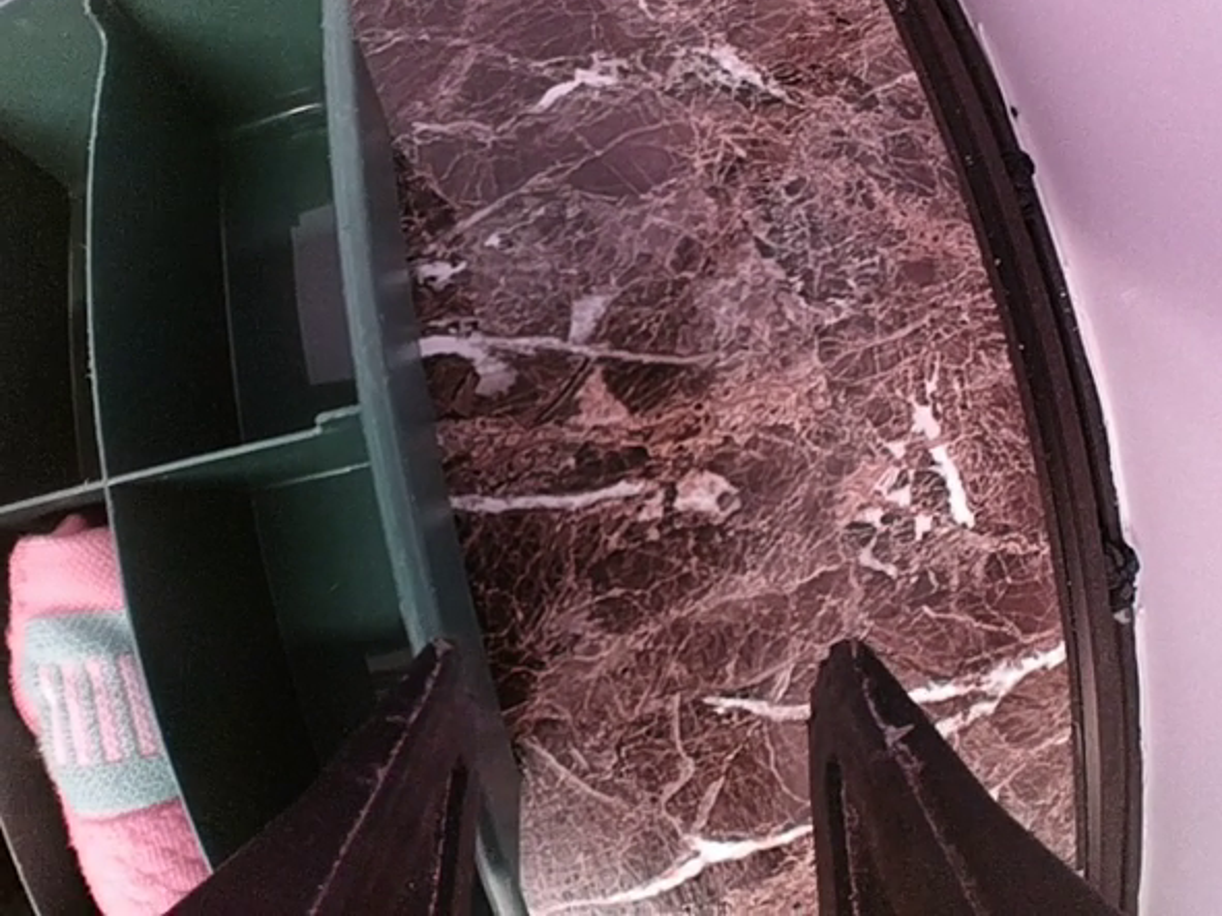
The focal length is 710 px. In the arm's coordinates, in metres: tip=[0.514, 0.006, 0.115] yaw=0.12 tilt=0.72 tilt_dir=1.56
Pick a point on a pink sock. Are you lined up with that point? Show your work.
Pink sock: pixel (75, 673)
Where the gripper would land if lowered straight down: (607, 580)
Gap right in the picture ~ -0.116 m
Gap up in the picture ~ -0.020 m
Picture right, in the arm's axes = (cos(yaw), sin(yaw)) = (cos(0.12), sin(0.12)) = (0.993, 0.120)
Picture up, in the arm's axes = (-sin(yaw), cos(yaw)) = (-0.120, 0.993)
Move = gap right * picture right + gap up * picture up = -0.116 * (0.993, 0.120) + (-0.020) * (-0.120, 0.993) = (-0.113, -0.034) m
Target = tip + move = (0.514, 0.006) + (-0.113, -0.034) = (0.401, -0.028) m
Length of the move = sqrt((-0.113)**2 + (-0.034)**2) = 0.118 m
Lined up (within 0.02 m)? 0.118 >= 0.02, so no
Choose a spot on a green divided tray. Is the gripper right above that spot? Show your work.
Green divided tray: pixel (214, 377)
Where the gripper would land if lowered straight down: (607, 580)
Gap right in the picture ~ -0.105 m
Gap up in the picture ~ 0.049 m
Picture right, in the arm's axes = (cos(yaw), sin(yaw)) = (cos(0.12), sin(0.12)) = (0.993, 0.120)
Picture up, in the arm's axes = (-sin(yaw), cos(yaw)) = (-0.120, 0.993)
Move = gap right * picture right + gap up * picture up = -0.105 * (0.993, 0.120) + 0.049 * (-0.120, 0.993) = (-0.110, 0.036) m
Target = tip + move = (0.514, 0.006) + (-0.110, 0.036) = (0.404, 0.042) m
Length of the move = sqrt((-0.110)**2 + 0.036**2) = 0.116 m
Lined up (within 0.02 m)? 0.116 >= 0.02, so no
